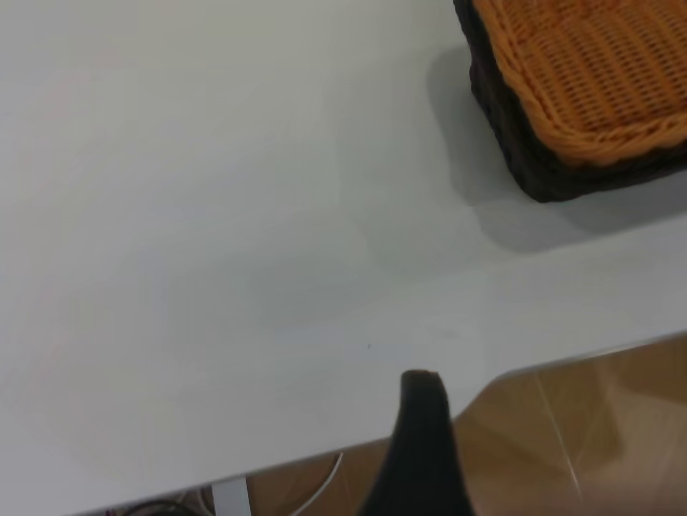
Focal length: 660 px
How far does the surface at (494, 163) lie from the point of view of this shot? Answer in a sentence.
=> The camera is separated from the surface at (494, 163) by 554 millimetres.
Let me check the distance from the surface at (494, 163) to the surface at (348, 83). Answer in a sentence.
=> In the real scene, the surface at (494, 163) and the surface at (348, 83) are separated by 149 millimetres, point to point.
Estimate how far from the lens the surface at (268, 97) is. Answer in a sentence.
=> In this image, the depth of the surface at (268, 97) is roughly 582 millimetres.
